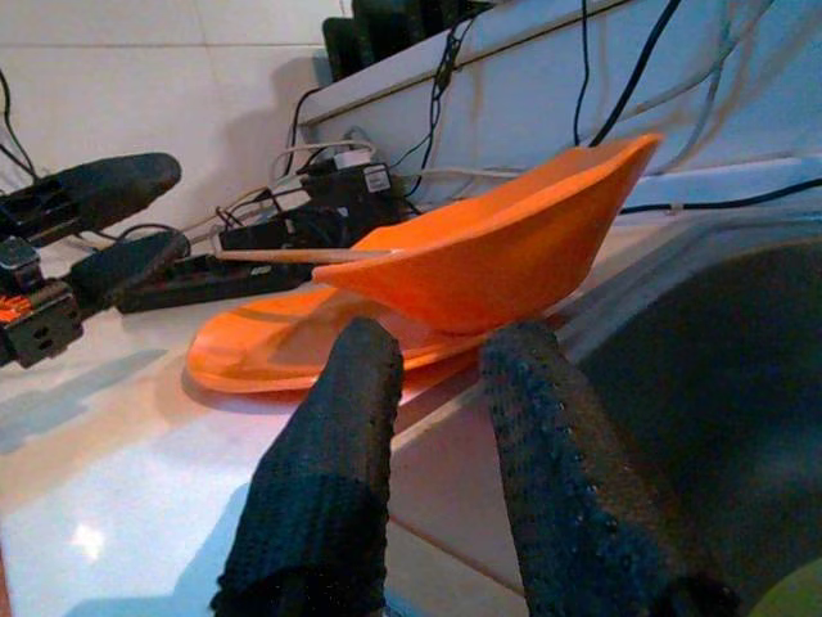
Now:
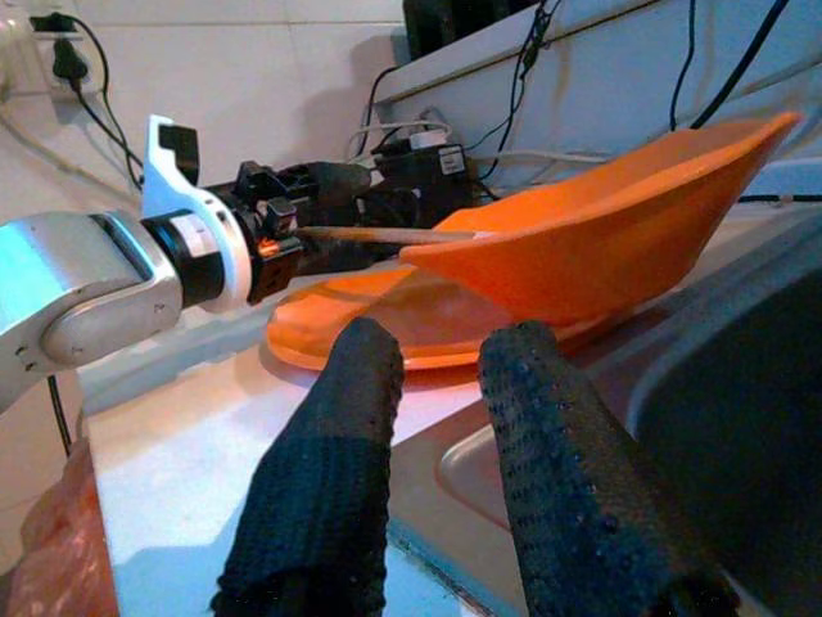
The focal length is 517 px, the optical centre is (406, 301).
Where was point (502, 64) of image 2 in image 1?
[421, 86]
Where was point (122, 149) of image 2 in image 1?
[29, 174]
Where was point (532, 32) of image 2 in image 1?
[445, 56]
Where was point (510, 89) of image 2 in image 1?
[429, 109]
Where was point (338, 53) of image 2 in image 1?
[259, 75]
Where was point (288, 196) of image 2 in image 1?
moved
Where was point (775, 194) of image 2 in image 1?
[667, 203]
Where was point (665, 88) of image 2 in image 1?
[569, 107]
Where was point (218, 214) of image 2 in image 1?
moved
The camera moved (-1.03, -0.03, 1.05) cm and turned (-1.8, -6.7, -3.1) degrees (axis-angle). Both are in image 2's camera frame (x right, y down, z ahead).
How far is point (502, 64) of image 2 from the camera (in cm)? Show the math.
Match in image 1: (421, 86)
Lens distortion: small
Without the rotation = (421, 86) rotated by (1.8, 6.7, 3.1) degrees = (495, 67)
Shift in x = 495 - 502 = -7 px, too small to triangulate
Depth ~ 67.3 cm
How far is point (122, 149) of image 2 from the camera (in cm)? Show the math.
Match in image 1: (29, 174)
Lens distortion: small
Without the rotation = (29, 174) rotated by (1.8, 6.7, 3.1) degrees = (119, 149)
Shift in x = 119 - 122 = -3 px, too small to triangulate
Depth ~ 70.1 cm
